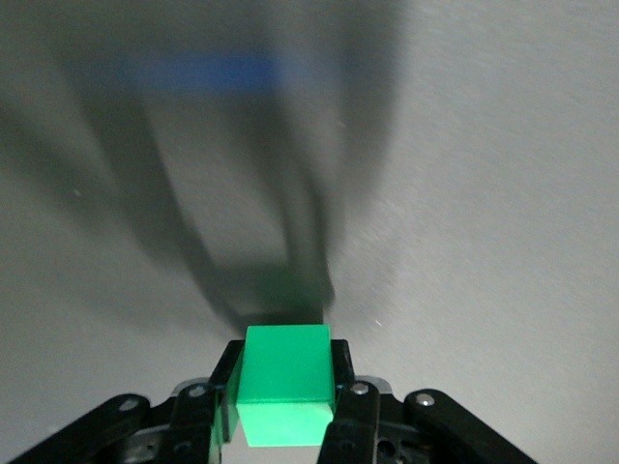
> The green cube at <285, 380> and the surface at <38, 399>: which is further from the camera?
The surface at <38, 399>, I'd say.
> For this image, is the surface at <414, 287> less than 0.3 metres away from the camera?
yes
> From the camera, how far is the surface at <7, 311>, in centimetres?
Approximately 15.4 centimetres.
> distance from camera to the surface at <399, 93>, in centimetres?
Estimated at 10.4 centimetres.
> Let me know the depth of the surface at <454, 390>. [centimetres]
The camera is 20.0 centimetres from the surface at <454, 390>.
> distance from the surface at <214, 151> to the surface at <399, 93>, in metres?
That's roughly 0.057 metres.
